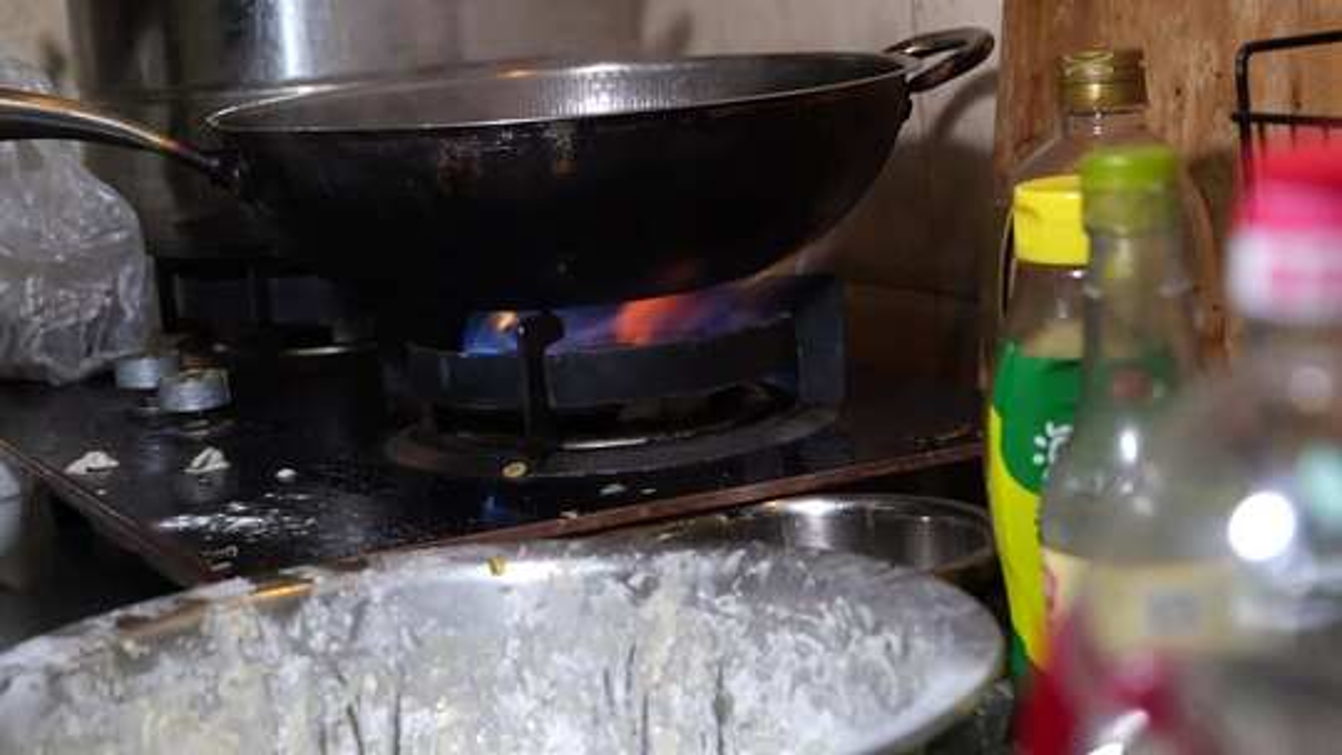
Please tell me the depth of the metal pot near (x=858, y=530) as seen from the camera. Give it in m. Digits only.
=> 1.32
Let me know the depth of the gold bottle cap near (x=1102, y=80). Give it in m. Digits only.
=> 1.15
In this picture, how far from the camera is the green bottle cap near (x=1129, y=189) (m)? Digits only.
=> 0.90
